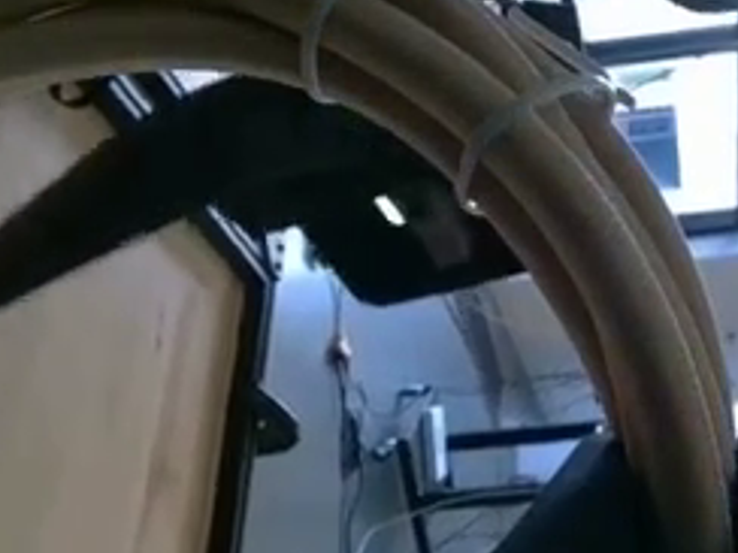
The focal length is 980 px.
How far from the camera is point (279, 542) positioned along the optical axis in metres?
2.983

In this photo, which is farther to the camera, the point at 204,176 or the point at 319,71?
the point at 204,176

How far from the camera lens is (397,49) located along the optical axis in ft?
0.308

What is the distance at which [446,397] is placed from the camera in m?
4.509

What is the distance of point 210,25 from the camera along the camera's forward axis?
4.08 inches

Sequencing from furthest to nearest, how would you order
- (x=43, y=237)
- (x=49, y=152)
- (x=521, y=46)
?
1. (x=49, y=152)
2. (x=43, y=237)
3. (x=521, y=46)

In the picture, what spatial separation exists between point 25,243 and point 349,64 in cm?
6.0

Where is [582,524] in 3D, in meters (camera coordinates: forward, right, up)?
(0.079, 0.018, -0.021)

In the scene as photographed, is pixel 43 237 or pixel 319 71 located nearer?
pixel 319 71

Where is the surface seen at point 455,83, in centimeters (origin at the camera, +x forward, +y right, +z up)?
(9.2, 0.8, 1.8)

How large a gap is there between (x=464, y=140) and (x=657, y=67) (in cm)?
488.7

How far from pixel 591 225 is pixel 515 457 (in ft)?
14.332

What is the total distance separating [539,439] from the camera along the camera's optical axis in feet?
13.649

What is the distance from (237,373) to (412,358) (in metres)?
3.554

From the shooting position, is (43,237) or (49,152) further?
(49,152)

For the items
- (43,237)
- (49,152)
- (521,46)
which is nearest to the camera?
(521,46)

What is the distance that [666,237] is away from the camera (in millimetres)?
94

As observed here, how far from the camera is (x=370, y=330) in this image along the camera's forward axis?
392.7 centimetres

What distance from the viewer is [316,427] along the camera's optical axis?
10.906 feet

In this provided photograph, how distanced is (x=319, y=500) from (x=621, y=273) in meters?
3.276

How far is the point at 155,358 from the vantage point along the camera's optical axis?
0.754m

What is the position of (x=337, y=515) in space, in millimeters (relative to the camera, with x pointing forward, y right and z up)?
(3397, -93, -810)

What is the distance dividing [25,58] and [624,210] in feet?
0.205
